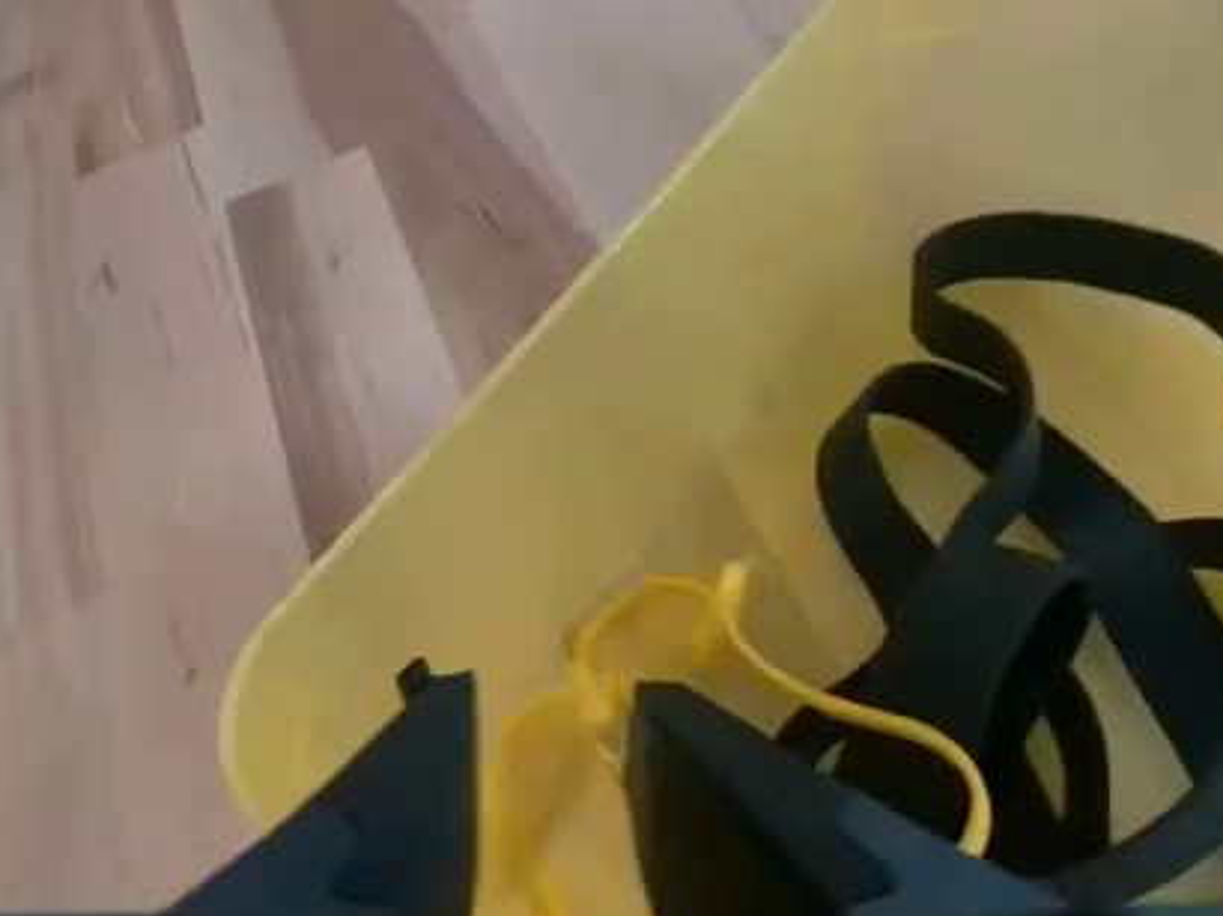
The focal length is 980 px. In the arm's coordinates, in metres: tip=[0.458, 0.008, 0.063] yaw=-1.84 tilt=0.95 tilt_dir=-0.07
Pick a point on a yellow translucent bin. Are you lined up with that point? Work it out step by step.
Yellow translucent bin: at (1191, 117)
Spot straight below the gripper: (643, 859)
Error right in the image ≈ 0.124 m
Error up in the image ≈ 0.133 m
Image right, in the arm's axes = (cos(yaw), sin(yaw)) = (cos(-1.84), sin(-1.84)) = (-0.266, -0.964)
Image up, in the arm's axes = (-sin(yaw), cos(yaw)) = (0.964, -0.266)
Move = error right × image right + error up × image up = 0.124 × (-0.266, -0.964) + 0.133 × (0.964, -0.266) = (0.095, -0.155) m
Target = tip + move = (0.458, 0.008) + (0.095, -0.155) = (0.553, -0.147) m
Length of the move = √(0.095² + (-0.155)²) = 0.182 m
Lined up (within 0.02 m)? 0.182 ≥ 0.02, so no
